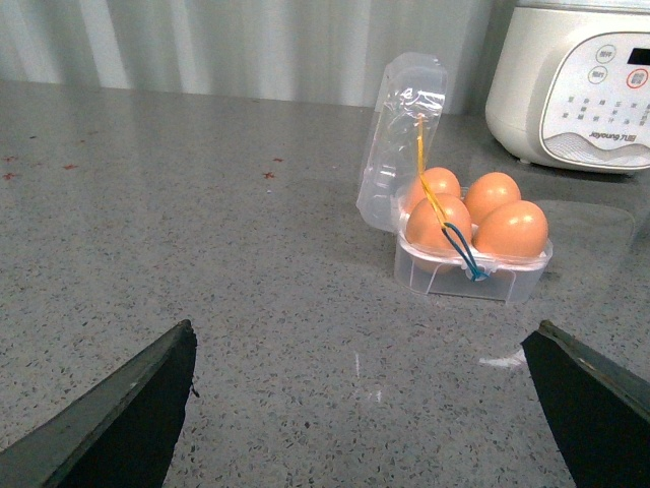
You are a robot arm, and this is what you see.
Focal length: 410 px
Operator: Please report the distance between the lens and point 288,93. Measure in cm. Roughly is fine. Say it as you would aloud.
Robot: Seventy-two centimetres
Operator: Point to the box.
Robot: 477,284
Operator: Where in the image can you see the appliance?
Robot: 579,82
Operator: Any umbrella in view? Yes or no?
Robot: No
